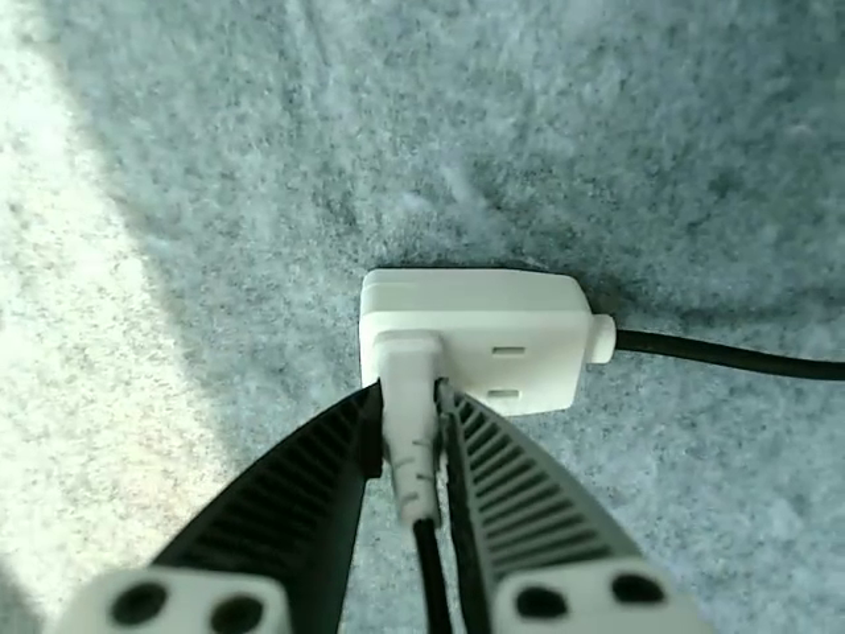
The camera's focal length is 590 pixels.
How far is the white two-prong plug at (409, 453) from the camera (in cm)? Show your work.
Physical span ≈ 3.8 cm
Endpoints: (409, 333), (409, 525)
Span in the image = 525 - 333 = 192 px
Depth = focal length · physical span / span in the image = 590 · 3.8 / 192 = 11.7 cm
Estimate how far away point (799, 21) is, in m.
0.114
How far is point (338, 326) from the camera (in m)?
0.138
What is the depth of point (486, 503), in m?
0.091
